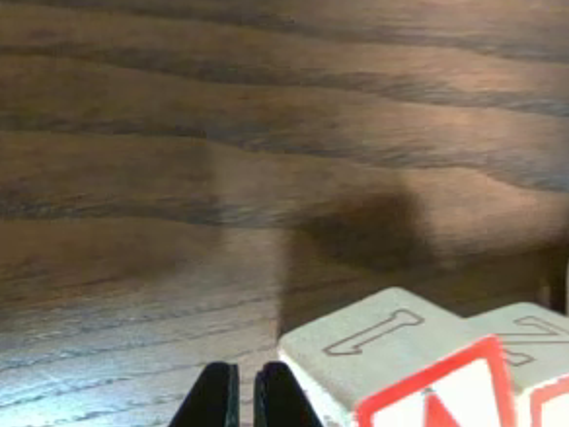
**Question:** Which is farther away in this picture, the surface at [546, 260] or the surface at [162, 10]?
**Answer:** The surface at [546, 260]

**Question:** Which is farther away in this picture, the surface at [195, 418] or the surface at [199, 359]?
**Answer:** The surface at [199, 359]

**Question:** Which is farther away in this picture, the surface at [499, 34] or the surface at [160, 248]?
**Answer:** The surface at [499, 34]

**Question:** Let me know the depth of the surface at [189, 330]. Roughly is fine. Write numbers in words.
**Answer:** Twelve centimetres

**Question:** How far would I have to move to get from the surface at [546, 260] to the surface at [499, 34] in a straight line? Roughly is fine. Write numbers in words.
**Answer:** Five centimetres

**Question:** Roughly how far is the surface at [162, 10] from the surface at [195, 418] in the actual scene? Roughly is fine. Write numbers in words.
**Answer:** Seven centimetres

